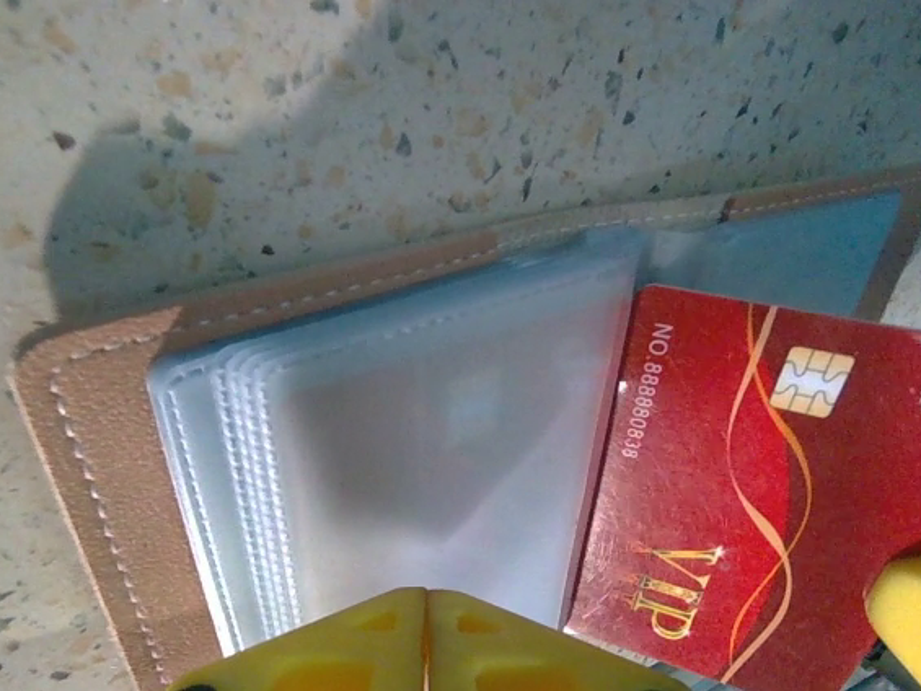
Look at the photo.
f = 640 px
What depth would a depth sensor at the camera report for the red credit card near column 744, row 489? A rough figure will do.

approximately 105 mm

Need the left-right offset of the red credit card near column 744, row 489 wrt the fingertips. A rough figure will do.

right: 53 mm

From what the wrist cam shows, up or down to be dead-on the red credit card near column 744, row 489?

up

